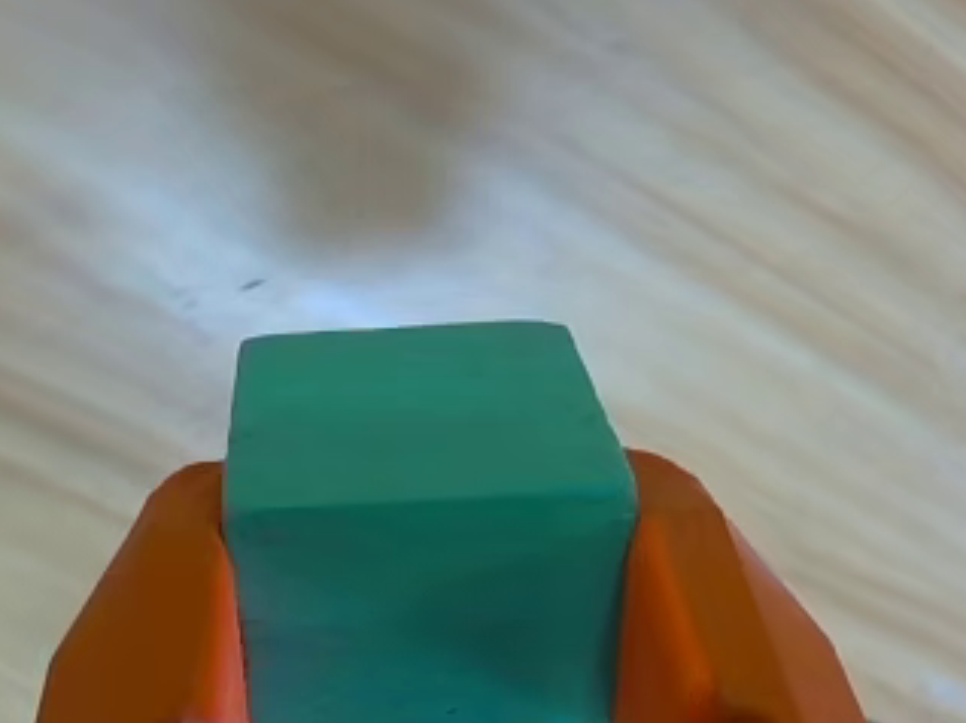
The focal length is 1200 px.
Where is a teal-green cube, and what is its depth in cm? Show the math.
Position in the image: (426, 514)
Edge pixels: (237, 571), (628, 548)
Size in the image = √((628 − 237)² + (571 − 548)²) = 392 px
Physical size ≈ 4.0 cm
Distance from the camera = focal length × physical size / size in the image = 1200 × 4.0 / 392 = 12.2 cm
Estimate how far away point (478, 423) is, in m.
0.130
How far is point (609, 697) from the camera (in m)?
0.131
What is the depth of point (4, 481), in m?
0.232
